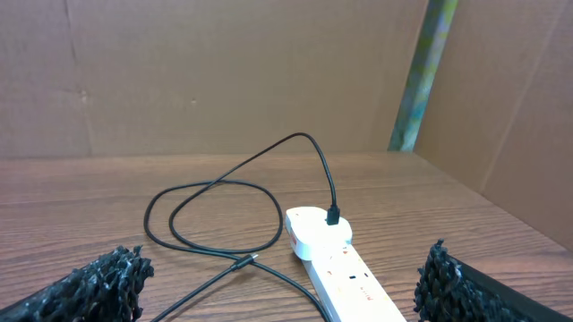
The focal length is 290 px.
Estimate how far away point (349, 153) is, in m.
0.685
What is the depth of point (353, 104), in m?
0.647
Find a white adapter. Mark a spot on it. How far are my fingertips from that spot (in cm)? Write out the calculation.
Where the fingertips would meet: pixel (283, 266), depth ≈ 9.5 cm
White adapter: pixel (354, 299), depth ≈ 28.0 cm
Forward = object depth - fingertip depth = 28.0 - 9.5 = 18.5 cm
Right of the fingertips ≈ 6.9 cm
Down from the fingertips ≈ 10.0 cm
Distance = sqrt(forward^2 + right^2 + down^2) = sqrt(18.5^2 + 6.9^2 + 10.0^2) = 22.1 cm
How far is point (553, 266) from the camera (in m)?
0.387
